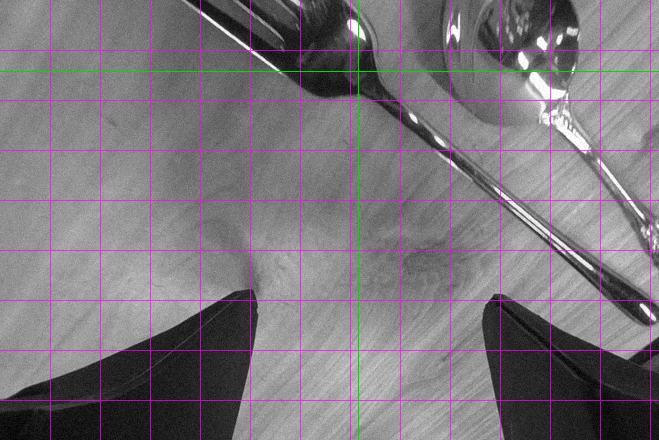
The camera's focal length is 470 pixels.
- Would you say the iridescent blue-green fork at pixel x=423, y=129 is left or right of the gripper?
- right
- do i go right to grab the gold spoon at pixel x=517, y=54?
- yes
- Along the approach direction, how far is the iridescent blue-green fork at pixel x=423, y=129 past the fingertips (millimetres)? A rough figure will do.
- ~30 millimeters
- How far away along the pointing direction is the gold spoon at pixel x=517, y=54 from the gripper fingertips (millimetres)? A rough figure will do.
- ~29 millimeters
